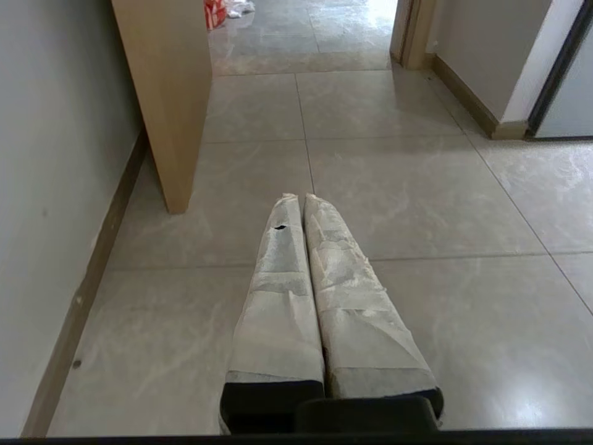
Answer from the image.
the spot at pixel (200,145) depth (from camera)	151.1 cm
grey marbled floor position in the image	(425,203)
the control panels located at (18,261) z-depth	not found
